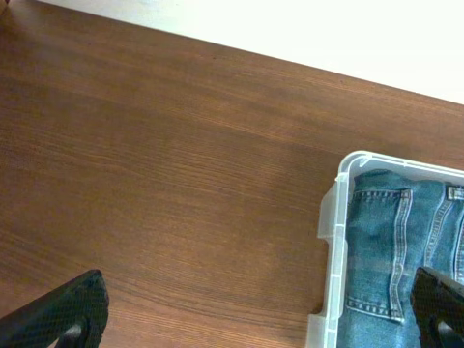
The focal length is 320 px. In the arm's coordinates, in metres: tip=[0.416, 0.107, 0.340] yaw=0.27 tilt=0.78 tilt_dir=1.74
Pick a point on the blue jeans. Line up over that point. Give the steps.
Blue jeans: at (425, 222)
Where the gripper would land: (233, 278)
Error right in the picture ≈ 0.212 m
Error up in the picture ≈ 0.063 m
Picture right, in the arm's axes = (cos(yaw), sin(yaw)) = (cos(0.27), sin(0.27)) = (0.964, 0.267)
Picture up, in the arm's axes = (-sin(yaw), cos(yaw)) = (-0.267, 0.964)
Move = error right × picture right + error up × picture up = 0.212 × (0.964, 0.267) + 0.063 × (-0.267, 0.964) = (0.188, 0.117) m
Goal = tip + move = (0.416, 0.107) + (0.188, 0.117) = (0.604, 0.224) m
Distance to move = √(0.188² + 0.117²) = 0.221 m
Already lined up (within 0.02 m)? 0.221 ≥ 0.02, so no
